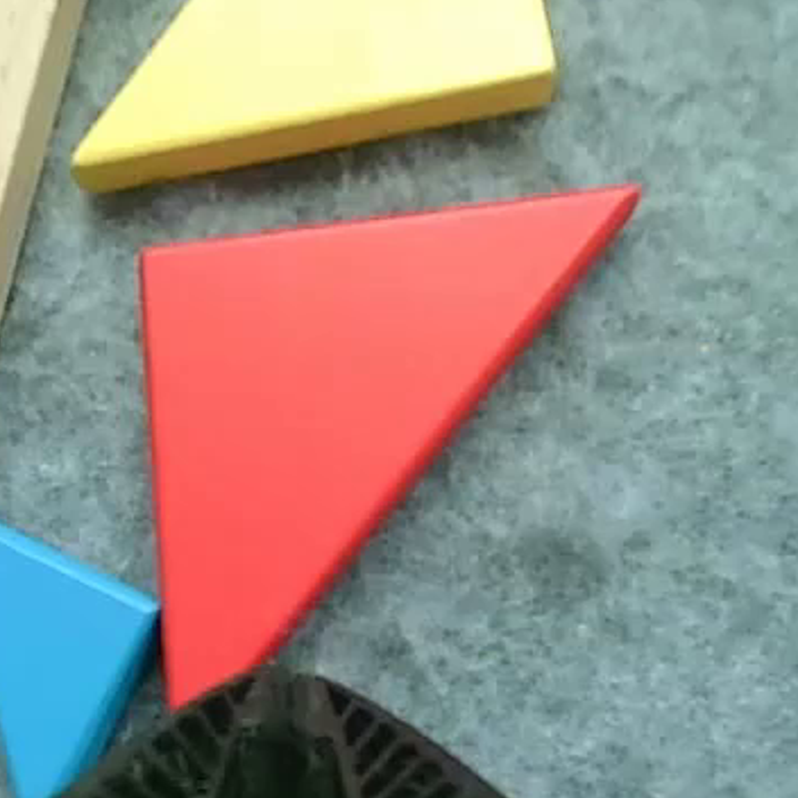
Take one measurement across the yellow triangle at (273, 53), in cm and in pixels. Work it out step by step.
Actual span ≈ 5.6 cm
Endpoints: (127, 82), (543, 0)
Apparent span = sqrt((543 - 127)^2 + (82 - 0)^2) = 424 px
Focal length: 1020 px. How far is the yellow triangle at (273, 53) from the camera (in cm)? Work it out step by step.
Distance = focal length * actual span / apparent span = 1020 * 5.6 / 424 = 13.5 cm
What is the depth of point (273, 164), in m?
0.141
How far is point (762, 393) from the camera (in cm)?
13.3
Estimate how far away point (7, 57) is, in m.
0.137
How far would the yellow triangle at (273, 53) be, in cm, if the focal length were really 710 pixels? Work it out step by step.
Distance = focal length * actual span / apparent span = 710 * 5.6 / 424 = 9.4 cm
